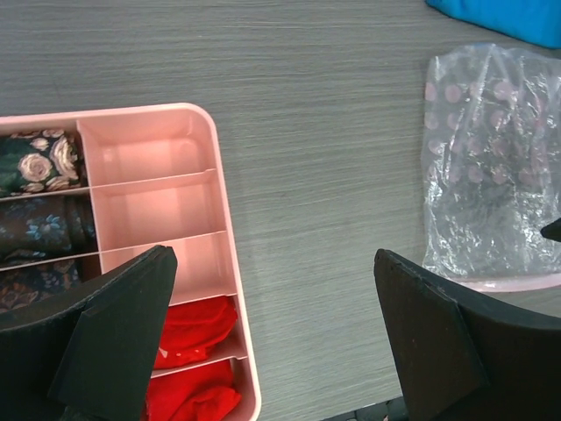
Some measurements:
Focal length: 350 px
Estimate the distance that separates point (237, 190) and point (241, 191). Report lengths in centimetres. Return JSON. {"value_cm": 0.5}
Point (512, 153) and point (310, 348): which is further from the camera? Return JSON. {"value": "point (512, 153)"}
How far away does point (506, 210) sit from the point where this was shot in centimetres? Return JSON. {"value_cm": 49.4}
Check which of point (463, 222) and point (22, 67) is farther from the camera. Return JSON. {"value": "point (463, 222)"}
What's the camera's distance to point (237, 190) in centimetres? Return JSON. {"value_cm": 40.5}
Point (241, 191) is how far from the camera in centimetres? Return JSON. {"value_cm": 40.6}
